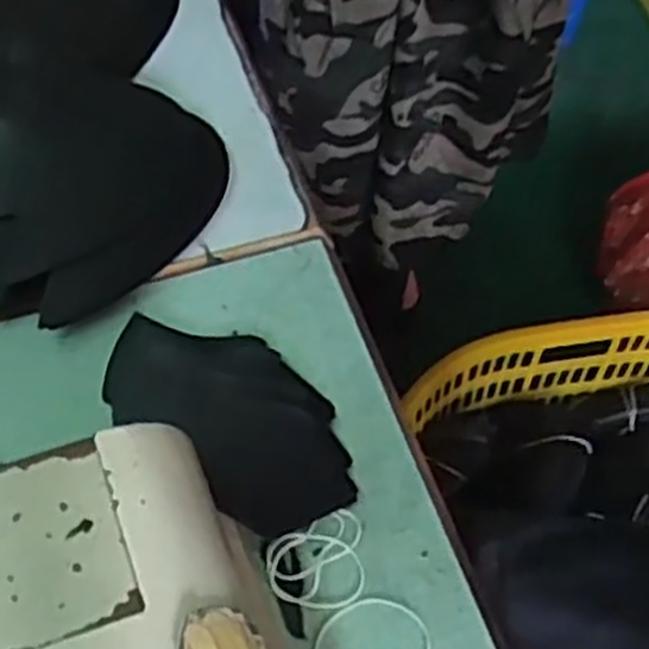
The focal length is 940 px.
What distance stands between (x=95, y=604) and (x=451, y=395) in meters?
0.839

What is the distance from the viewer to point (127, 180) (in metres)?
0.625

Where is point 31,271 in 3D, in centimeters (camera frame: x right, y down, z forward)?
(-19.8, -3.5, 62.0)

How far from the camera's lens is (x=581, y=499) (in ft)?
3.737

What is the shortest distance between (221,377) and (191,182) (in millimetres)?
146

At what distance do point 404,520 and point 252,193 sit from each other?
26.1 cm

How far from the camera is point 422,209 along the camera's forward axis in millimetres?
911

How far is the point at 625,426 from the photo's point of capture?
4.088 ft

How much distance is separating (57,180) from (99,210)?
0.041m

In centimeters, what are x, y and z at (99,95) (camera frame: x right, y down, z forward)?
(-16.3, -16.2, 67.5)

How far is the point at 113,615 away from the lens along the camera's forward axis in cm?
38.3

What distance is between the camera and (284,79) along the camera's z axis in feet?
3.010

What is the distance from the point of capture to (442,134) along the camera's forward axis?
2.880 feet

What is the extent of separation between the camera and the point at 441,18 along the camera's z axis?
801 mm

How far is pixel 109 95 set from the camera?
67.8cm

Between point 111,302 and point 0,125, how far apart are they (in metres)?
0.170

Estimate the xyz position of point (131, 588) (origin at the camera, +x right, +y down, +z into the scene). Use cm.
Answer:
(-8.4, 11.4, 39.0)
